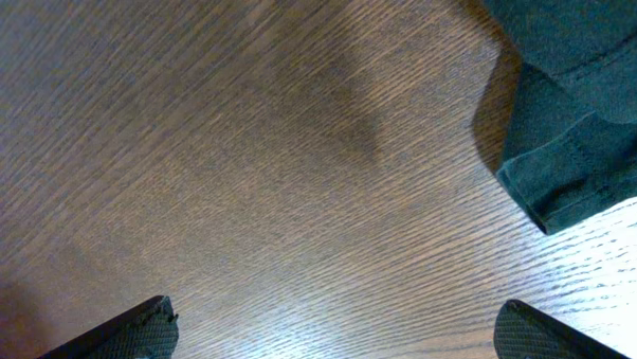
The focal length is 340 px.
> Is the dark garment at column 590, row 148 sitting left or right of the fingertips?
right
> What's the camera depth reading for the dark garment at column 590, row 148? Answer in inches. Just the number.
4.8
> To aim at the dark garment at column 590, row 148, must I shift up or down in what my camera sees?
up
